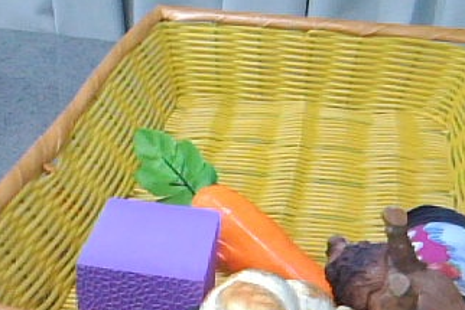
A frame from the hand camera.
Query: Does a 10 centimeters opening suffice to grasp the green leaf seen at (174, 172) across its width? True or false?
Result: True.
Query: How much is the distance from the basket seen at (334, 121) to the green leaf seen at (174, 172)?
Result: I'd say 20.7 centimeters.
Query: I want to know how far the purple sponge is from the camera.
Result: 32.0 centimeters or so.
